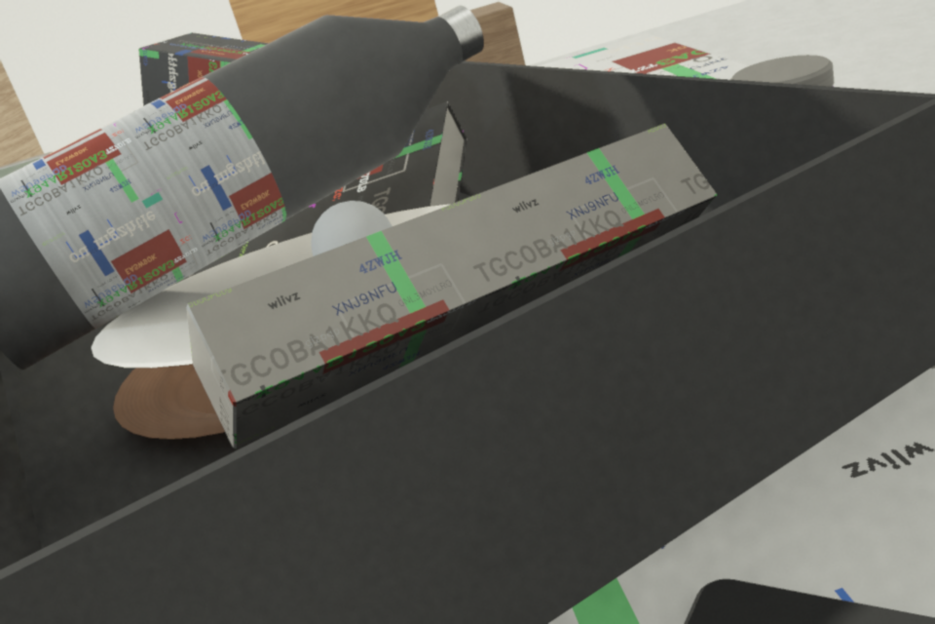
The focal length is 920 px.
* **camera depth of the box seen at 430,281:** 0.319 meters
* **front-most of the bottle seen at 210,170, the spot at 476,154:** the bottle seen at 210,170
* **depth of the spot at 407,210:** 0.559 meters
